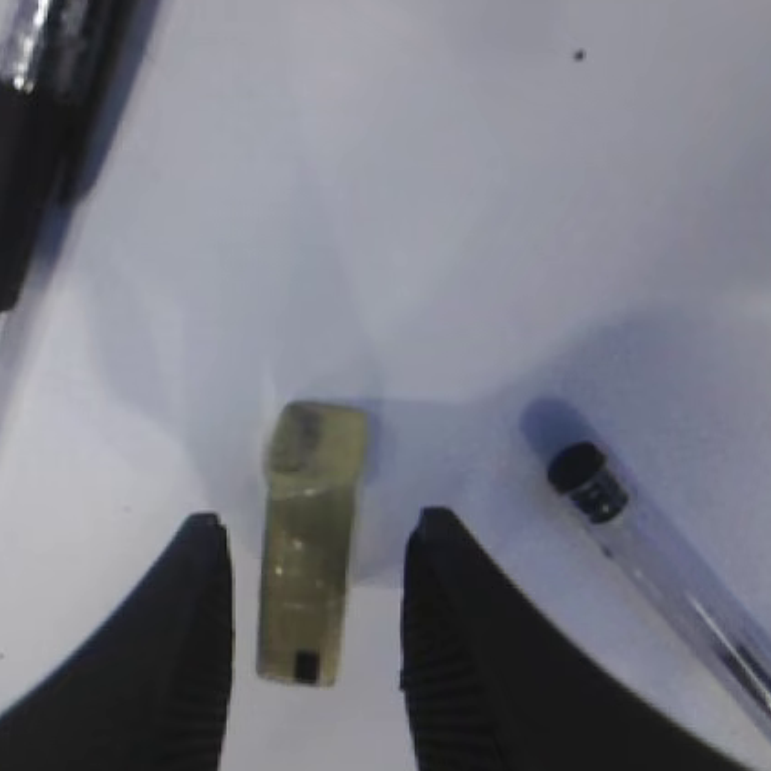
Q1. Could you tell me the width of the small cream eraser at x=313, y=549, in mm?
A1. ~12 millimetres.

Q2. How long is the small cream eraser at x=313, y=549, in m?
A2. ~0.038 metres.

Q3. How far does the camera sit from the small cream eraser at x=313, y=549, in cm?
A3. ~11.5 centimetres.

